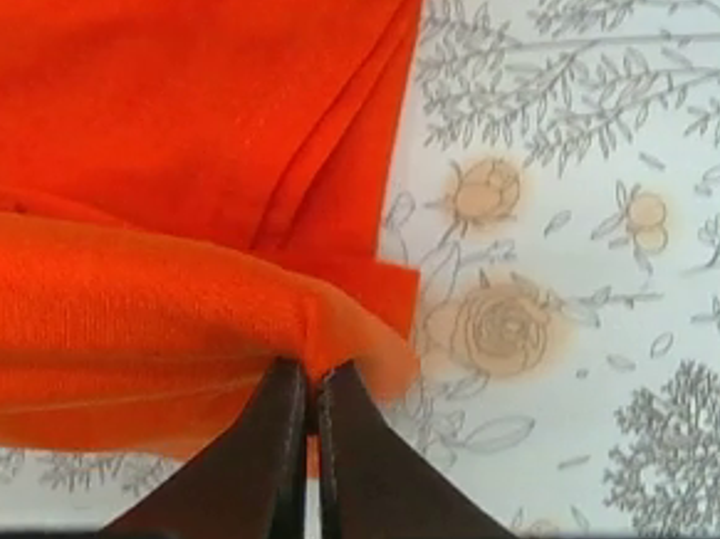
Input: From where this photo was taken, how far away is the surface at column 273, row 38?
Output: approximately 0.268 m
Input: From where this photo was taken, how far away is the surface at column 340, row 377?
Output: approximately 0.128 m
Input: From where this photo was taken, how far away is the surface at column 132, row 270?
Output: approximately 0.156 m
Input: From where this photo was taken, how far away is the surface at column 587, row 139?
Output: approximately 0.272 m
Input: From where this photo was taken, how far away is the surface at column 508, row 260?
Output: approximately 0.278 m
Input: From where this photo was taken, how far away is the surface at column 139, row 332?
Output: approximately 0.156 m
